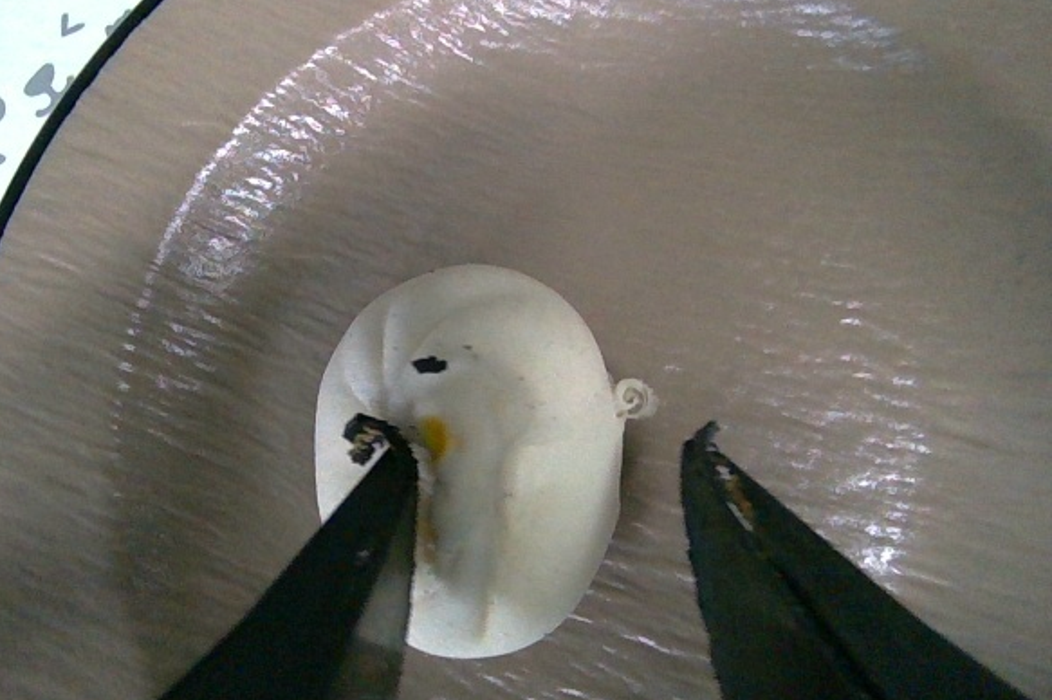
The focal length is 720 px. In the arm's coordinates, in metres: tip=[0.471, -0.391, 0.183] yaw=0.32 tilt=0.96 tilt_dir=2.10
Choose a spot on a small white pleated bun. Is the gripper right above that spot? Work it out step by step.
Small white pleated bun: pixel (495, 394)
Spot straight below the gripper: (537, 463)
Gap right in the picture: about -0.003 m
Gap up in the picture: about 0.006 m
Picture right, in the arm's axes = (cos(yaw), sin(yaw)) = (cos(0.32), sin(0.32)) = (0.949, 0.315)
Picture up, in the arm's axes = (-sin(yaw), cos(yaw)) = (-0.315, 0.949)
Move = gap right * picture right + gap up * picture up = -0.003 * (0.949, 0.315) + 0.006 * (-0.315, 0.949) = (-0.005, 0.005) m
Target = tip + move = (0.471, -0.391) + (-0.005, 0.005) = (0.466, -0.386) m
Distance to move = sqrt((-0.005)^2 + 0.005^2) = 0.007 m
Lined up (within 0.02 m)? 0.007 < 0.02, so yes
